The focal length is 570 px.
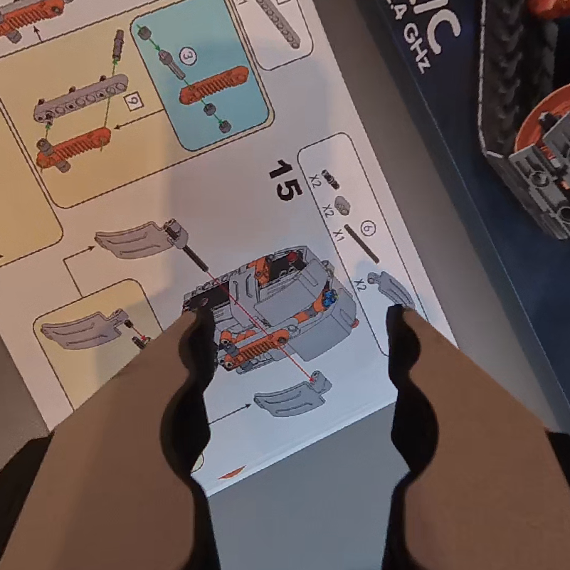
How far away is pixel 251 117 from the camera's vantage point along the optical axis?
0.599 feet

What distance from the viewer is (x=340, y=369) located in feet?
0.59

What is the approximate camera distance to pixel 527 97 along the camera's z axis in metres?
0.14

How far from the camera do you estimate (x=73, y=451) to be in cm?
8.9

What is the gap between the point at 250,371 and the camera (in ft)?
0.58

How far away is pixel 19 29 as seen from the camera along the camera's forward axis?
0.566 feet
